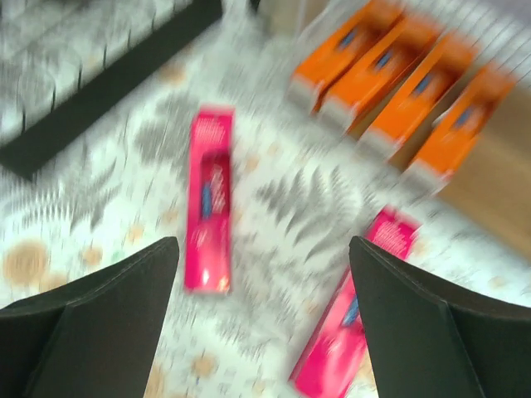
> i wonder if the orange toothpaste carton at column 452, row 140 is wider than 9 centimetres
no
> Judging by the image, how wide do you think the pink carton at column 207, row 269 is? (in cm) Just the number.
3.6
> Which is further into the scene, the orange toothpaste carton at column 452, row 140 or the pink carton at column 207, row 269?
orange toothpaste carton
